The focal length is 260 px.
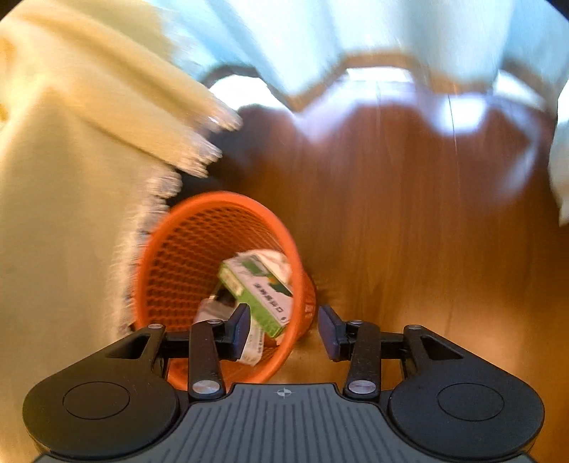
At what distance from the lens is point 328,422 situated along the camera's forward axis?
46mm

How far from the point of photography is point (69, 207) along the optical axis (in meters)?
0.246

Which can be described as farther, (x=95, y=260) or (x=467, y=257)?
(x=467, y=257)

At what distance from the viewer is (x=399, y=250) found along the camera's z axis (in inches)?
14.65

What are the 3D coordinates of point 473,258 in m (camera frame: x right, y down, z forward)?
(0.279, 0.017, 0.326)

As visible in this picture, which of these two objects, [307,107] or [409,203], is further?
[307,107]

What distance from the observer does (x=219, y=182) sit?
50.8cm

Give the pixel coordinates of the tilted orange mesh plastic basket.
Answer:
(177, 256)

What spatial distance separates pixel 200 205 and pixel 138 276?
11.4 centimetres

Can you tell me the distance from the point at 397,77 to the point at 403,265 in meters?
0.365

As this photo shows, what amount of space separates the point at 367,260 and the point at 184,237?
0.859 feet

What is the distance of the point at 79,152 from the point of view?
0.795 ft

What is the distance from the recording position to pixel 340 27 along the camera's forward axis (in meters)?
0.320

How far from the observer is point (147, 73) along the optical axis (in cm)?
26.6

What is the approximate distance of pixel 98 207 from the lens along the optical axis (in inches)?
11.18

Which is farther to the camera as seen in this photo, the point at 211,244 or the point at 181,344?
the point at 211,244

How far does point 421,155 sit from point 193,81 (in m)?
0.393

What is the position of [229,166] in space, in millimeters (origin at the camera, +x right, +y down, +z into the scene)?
(-119, -163, 516)
